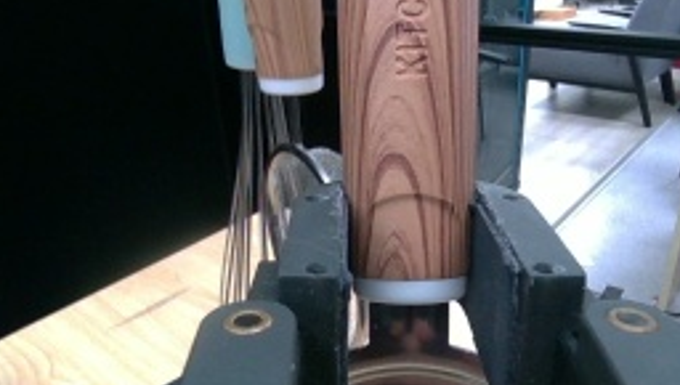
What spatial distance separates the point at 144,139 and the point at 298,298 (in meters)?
1.344

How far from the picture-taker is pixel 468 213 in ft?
0.327

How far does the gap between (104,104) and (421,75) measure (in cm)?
127.3

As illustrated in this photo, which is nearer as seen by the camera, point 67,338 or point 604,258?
point 67,338

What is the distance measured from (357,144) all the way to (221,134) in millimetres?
1435

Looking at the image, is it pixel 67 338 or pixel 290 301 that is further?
pixel 67 338

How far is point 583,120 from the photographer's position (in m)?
3.060

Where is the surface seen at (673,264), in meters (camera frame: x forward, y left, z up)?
(1.492, -0.898, -0.193)

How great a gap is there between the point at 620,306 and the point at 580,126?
10.408 feet

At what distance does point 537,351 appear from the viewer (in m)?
0.075

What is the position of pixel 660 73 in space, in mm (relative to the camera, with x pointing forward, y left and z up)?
(3082, -1757, 656)

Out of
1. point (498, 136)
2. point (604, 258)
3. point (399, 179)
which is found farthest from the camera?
point (498, 136)

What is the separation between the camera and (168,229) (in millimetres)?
1452

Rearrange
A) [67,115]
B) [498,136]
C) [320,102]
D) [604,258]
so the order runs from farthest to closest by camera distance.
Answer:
[498,136]
[604,258]
[320,102]
[67,115]

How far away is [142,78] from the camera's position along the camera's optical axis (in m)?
1.297

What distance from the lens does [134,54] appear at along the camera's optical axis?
4.163ft

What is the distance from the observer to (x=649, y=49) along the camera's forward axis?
3.238 feet

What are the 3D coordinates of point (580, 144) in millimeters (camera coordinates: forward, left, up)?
(2735, -1164, 231)

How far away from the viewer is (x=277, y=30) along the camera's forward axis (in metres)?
0.148

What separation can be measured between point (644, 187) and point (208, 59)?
178.2 centimetres

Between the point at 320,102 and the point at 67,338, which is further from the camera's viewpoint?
the point at 320,102

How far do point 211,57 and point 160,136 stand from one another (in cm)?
22.7

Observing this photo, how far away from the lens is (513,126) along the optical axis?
2.200 metres
